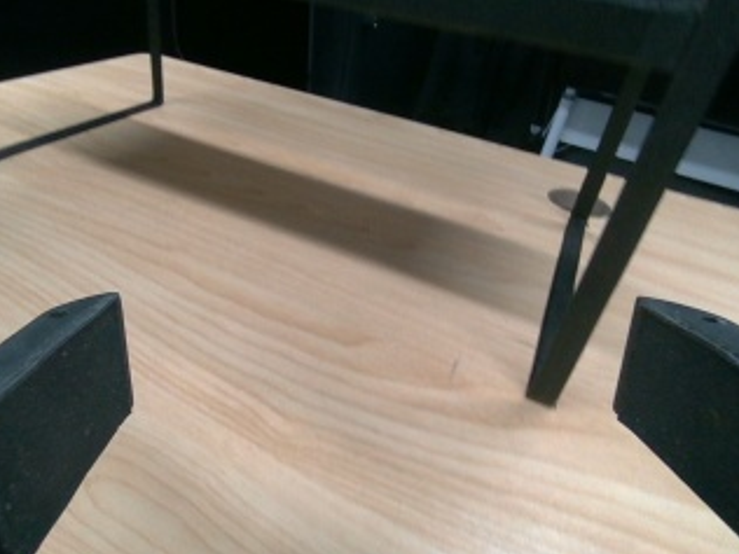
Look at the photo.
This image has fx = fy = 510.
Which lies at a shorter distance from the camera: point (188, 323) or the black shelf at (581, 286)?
The black shelf at (581, 286)
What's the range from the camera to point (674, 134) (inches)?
4.6 inches
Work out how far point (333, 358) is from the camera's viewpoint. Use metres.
0.165 metres
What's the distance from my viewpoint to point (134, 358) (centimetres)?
15.1 centimetres
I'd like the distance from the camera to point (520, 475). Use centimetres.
14.0 centimetres
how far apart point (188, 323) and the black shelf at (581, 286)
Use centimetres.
12.0 centimetres
